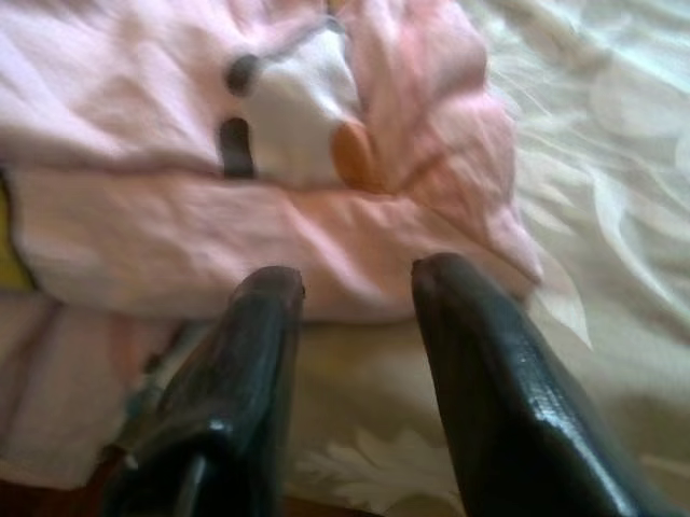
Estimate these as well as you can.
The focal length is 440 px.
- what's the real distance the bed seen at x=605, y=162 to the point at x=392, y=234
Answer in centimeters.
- 11.5 centimeters
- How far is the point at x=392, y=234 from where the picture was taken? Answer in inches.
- 5.9 inches
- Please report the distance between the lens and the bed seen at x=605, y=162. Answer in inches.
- 7.5 inches
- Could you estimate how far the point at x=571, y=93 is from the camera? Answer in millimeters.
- 214 millimeters
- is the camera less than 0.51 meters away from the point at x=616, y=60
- yes
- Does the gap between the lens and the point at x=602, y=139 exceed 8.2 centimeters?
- yes
